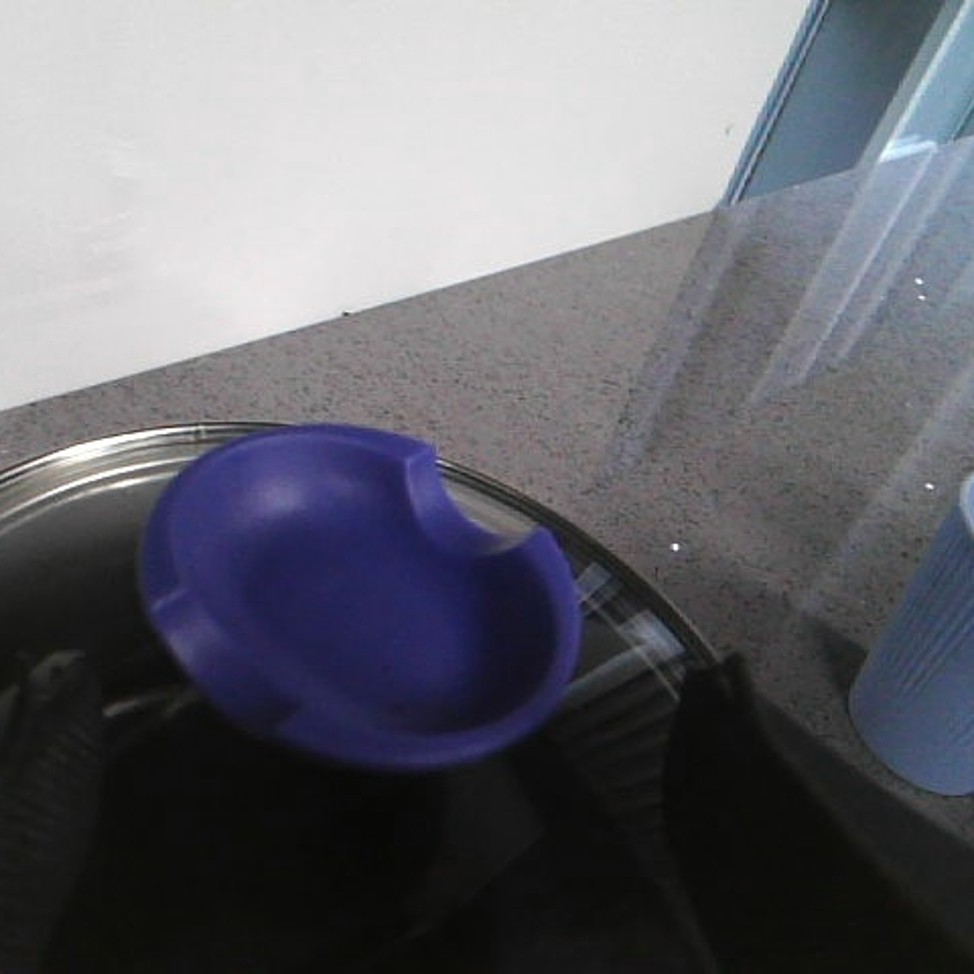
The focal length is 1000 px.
the light blue ribbed cup sideways correction: right by 0.191 m
the light blue ribbed cup offset from the jaw tips along pointing direction: 0.192 m
